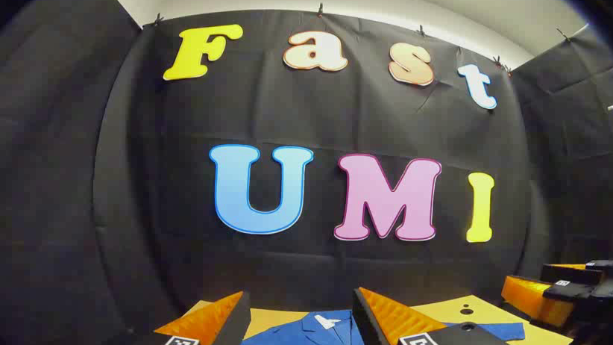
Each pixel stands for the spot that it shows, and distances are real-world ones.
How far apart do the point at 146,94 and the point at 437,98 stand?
112.7 centimetres

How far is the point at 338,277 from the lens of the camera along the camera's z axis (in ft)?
2.21

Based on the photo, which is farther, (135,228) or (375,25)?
(375,25)

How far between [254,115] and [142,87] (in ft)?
1.62

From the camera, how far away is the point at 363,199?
71.8 centimetres

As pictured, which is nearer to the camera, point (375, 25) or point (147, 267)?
point (147, 267)

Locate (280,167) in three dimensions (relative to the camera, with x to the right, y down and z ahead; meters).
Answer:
(-0.079, -0.017, 0.727)

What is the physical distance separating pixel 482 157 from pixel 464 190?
0.20m

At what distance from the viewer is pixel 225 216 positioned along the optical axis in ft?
2.26

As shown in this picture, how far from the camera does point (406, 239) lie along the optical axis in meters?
0.70

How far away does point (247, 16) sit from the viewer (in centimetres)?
84.1

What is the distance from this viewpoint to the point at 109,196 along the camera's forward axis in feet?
2.04

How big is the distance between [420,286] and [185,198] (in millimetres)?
867

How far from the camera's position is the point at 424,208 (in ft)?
2.36

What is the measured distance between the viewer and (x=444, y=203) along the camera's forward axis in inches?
28.46

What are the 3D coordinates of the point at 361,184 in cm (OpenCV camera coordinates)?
(17.0, 3.9, 72.5)

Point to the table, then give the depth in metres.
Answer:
(463, 311), 0.551 metres
